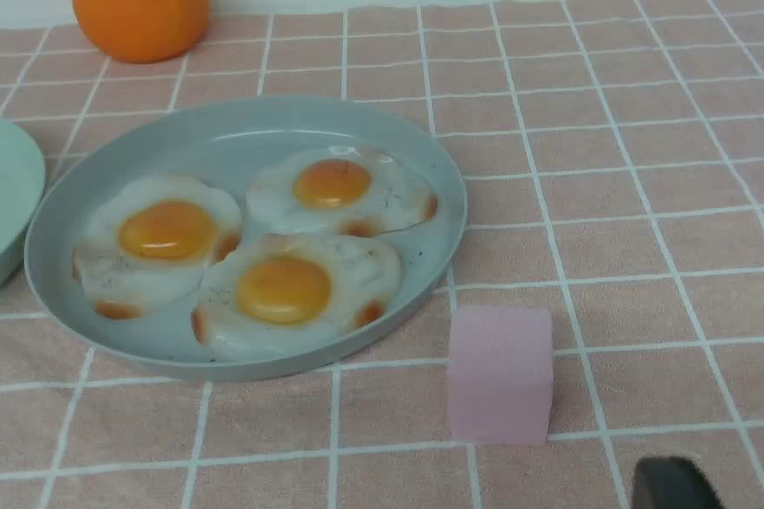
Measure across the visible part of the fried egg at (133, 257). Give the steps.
Real size ≈ 8.0 cm
Edge pixels: (85, 295), (221, 190)
Size in pixels = √((221 − 85)² + (295 − 190)²) = 172 px
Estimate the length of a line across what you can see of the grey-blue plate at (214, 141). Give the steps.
Real size ≈ 18.2 cm
Edge pixels: (25, 264), (467, 215)
Size in pixels = √((467 − 25)² + (264 − 215)²) = 445 px
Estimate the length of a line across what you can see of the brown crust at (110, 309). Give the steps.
Real size ≈ 1.8 cm
Edge pixels: (94, 307), (139, 315)
Size in pixels = √((139 − 94)² + (315 − 307)²) = 46 px
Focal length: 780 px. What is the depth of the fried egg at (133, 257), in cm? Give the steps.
Distance = focal length × real size / size in pixels = 780 × 8.0 / 172 = 36.3 cm
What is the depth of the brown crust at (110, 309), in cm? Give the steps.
Distance = focal length × real size / size in pixels = 780 × 1.8 / 46 = 30.5 cm
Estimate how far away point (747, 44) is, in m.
0.470
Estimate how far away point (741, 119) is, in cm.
41.4
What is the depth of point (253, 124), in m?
0.403
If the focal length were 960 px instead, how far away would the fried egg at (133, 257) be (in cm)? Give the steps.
Distance = focal length × real size / size in pixels = 960 × 8.0 / 172 = 44.7 cm
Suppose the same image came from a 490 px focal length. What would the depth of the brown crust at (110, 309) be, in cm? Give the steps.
Distance = focal length × real size / size in pixels = 490 × 1.8 / 46 = 19.2 cm
